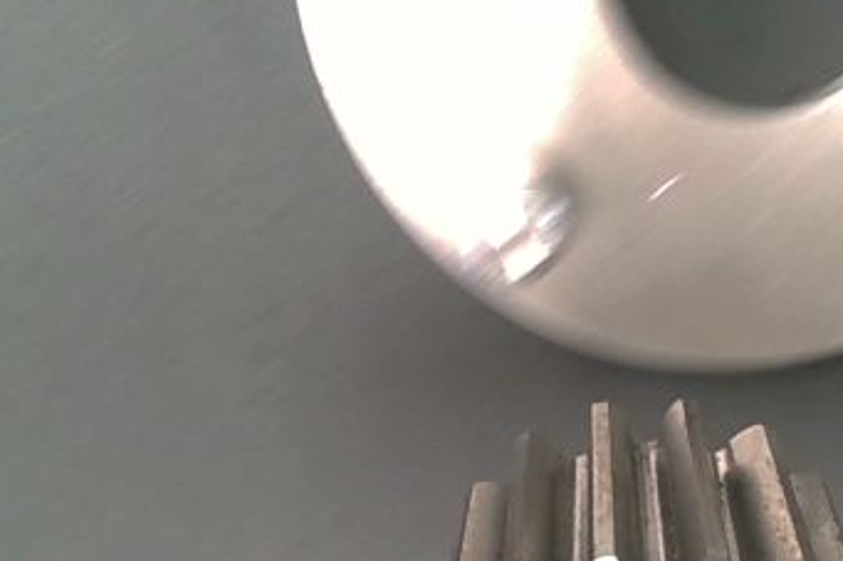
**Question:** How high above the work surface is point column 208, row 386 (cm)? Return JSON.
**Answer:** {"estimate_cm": 0.0}

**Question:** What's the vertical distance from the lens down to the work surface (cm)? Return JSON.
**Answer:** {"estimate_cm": 16.1}

